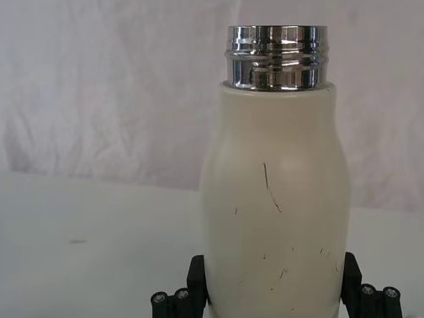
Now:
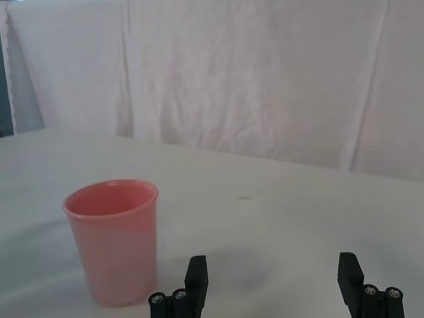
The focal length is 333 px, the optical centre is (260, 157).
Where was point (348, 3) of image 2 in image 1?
[202, 13]
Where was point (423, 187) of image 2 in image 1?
hidden
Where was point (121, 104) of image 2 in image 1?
out of view
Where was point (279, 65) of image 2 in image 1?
[136, 78]
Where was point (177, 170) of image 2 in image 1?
[5, 207]
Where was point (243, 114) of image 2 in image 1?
[102, 133]
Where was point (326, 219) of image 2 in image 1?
[165, 260]
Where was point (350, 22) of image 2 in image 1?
[205, 33]
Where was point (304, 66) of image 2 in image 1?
[162, 80]
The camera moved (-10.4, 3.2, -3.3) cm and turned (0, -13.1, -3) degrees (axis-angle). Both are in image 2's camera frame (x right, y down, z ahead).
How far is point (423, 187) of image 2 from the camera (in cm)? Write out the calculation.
Match in image 1: hidden, so can't triangulate
Depth by eye ~ 49.4 cm
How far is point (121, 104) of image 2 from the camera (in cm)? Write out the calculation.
Match in image 1: out of view, so can't triangulate
Depth by eye ~ 79.1 cm
